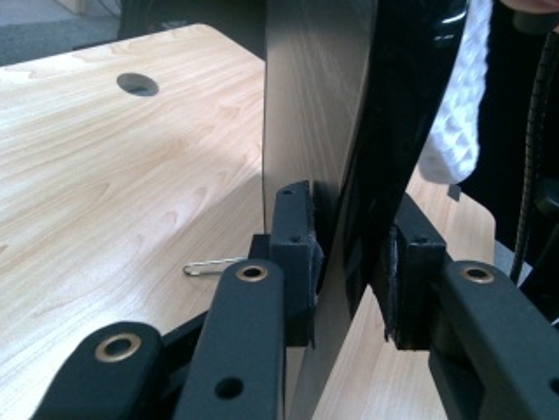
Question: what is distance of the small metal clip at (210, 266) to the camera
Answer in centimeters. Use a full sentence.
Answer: The small metal clip at (210, 266) appears at a camera distance of 33.9 cm.

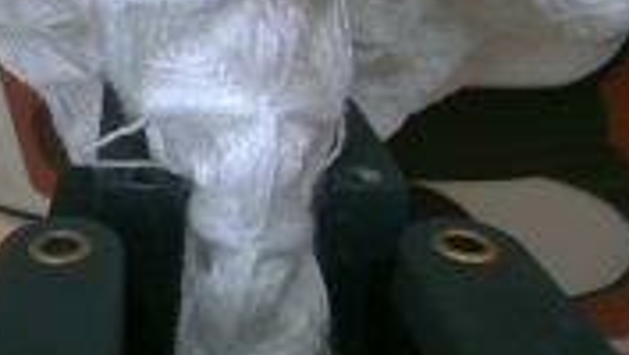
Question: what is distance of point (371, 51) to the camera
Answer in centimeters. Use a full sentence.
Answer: Point (371, 51) appears at a camera distance of 9.9 cm.

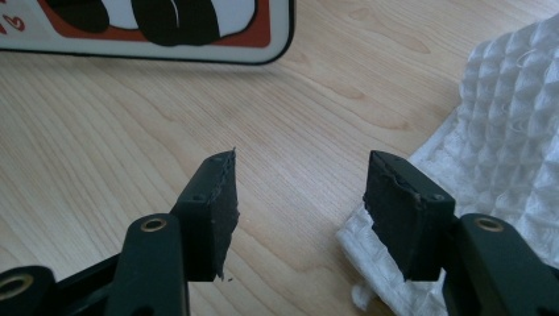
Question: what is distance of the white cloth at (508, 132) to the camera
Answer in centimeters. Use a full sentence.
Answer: The white cloth at (508, 132) appears at a camera distance of 12.0 cm.

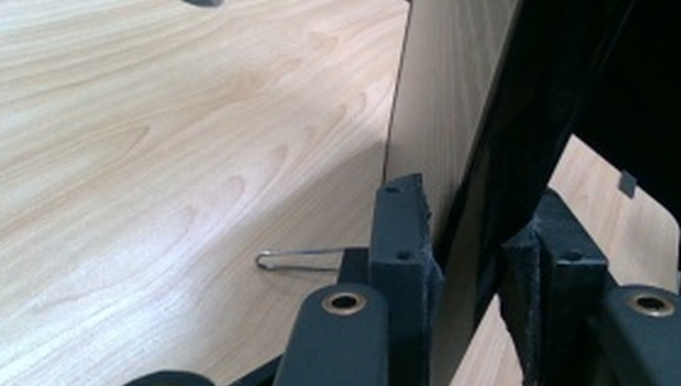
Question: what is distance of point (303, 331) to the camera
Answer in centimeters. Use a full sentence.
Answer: Point (303, 331) appears at a camera distance of 7.0 cm.

